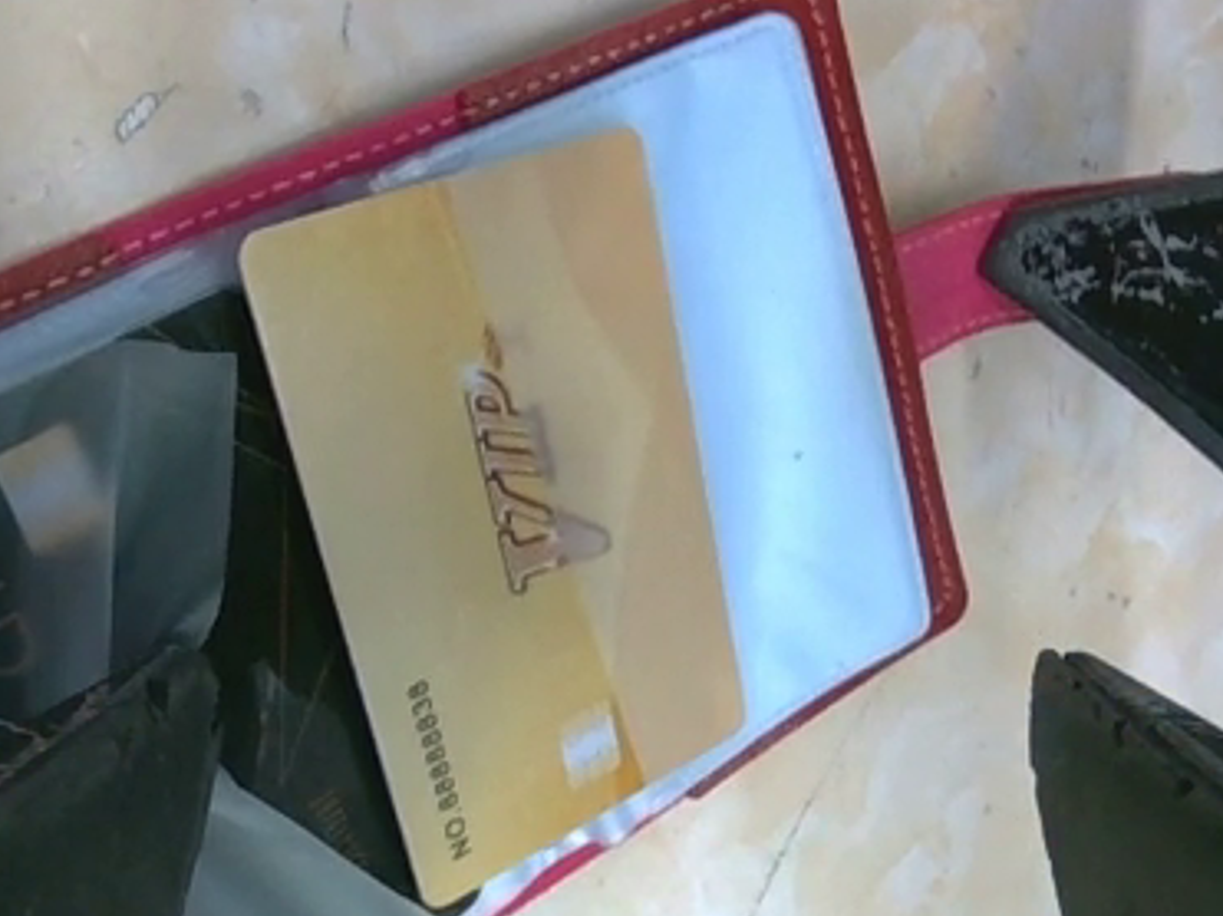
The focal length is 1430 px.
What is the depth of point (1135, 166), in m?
0.257
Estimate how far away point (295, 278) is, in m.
0.152
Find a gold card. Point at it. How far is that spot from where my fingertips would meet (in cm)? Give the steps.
Where the fingertips would meet: pixel (613, 690), depth ≈ 14.9 cm
Gold card: pixel (459, 298), depth ≈ 16.4 cm
Forward = object depth - fingertip depth = 16.4 - 14.9 = 1.5 cm
Right of the fingertips ≈ -1.8 cm
Down from the fingertips ≈ -4.3 cm
Total distance = √(forward² + right² + down²) = √(1.5² + (-1.8)² + (-4.3)²) = 4.9 cm
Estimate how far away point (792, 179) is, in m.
0.191
